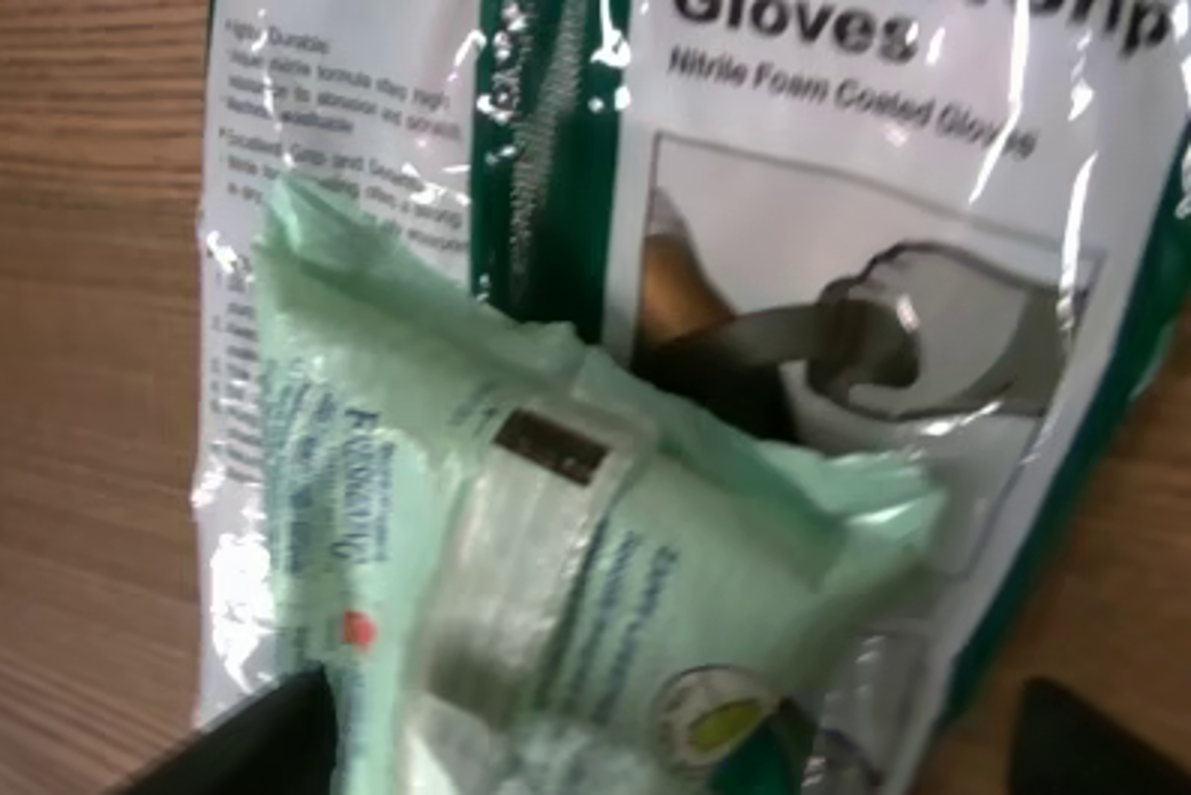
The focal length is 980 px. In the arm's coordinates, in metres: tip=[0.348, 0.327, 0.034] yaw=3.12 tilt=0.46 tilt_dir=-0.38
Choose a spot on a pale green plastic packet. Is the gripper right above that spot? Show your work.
Pale green plastic packet: pixel (577, 577)
Where the gripper would land: (669, 719)
Error right in the picture ≈ -0.007 m
Error up in the picture ≈ 0.016 m
Picture right, in the arm's axes = (cos(yaw), sin(yaw)) = (cos(3.12), sin(3.12)) = (-1.000, 0.022)
Picture up, in the arm's axes = (-sin(yaw), cos(yaw)) = (-0.022, -1.000)
Move = error right * picture right + error up * picture up = -0.007 * (-1.000, 0.022) + 0.016 * (-0.022, -1.000) = (0.007, -0.016) m
Target = tip + move = (0.348, 0.327) + (0.007, -0.016) = (0.355, 0.311) m
Distance to move = sqrt(0.007^2 + (-0.016)^2) = 0.017 m
Lined up (within 0.02 m)? 0.017 < 0.02, so yes
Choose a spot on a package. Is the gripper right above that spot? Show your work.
Package: pixel (790, 97)
Where the gripper would land: (669, 719)
Error right in the picture ≈ 0.001 m
Error up in the picture ≈ 0.059 m
Picture right, in the arm's axes = (cos(yaw), sin(yaw)) = (cos(3.12), sin(3.12)) = (-1.000, 0.022)
Picture up, in the arm's axes = (-sin(yaw), cos(yaw)) = (-0.022, -1.000)
Move = error right * picture right + error up * picture up = 0.001 * (-1.000, 0.022) + 0.059 * (-0.022, -1.000) = (-0.002, -0.059) m
Target = tip + move = (0.348, 0.327) + (-0.002, -0.059) = (0.346, 0.268) m
Distance to move = sqrt((-0.002)^2 + (-0.059)^2) = 0.059 m
Lined up (within 0.02 m)? 0.059 >= 0.02, so no
